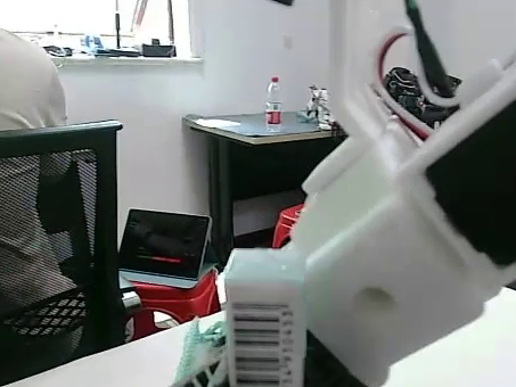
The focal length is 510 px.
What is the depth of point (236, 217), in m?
2.605
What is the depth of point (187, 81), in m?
2.529
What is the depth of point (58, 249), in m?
0.751
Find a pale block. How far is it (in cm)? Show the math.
Location: (263, 373)
Edge pixels: (229, 378), (303, 378)
Size in pixels = 303 - 229 = 74 px
Real size ≈ 1.6 cm
Distance from the camera = focal length × real size / size in pixels = 510 × 1.6 / 74 = 11.0 cm
